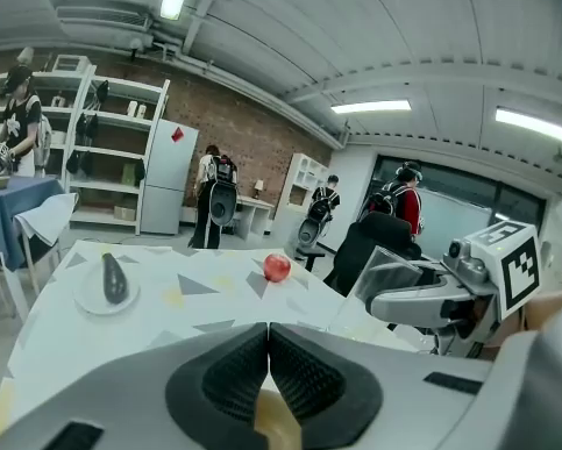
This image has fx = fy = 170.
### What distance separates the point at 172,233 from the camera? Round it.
approx. 2.1 m

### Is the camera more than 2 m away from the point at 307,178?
yes

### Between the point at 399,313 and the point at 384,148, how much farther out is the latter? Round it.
approx. 3.1 m

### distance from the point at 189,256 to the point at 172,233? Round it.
approx. 2.1 m

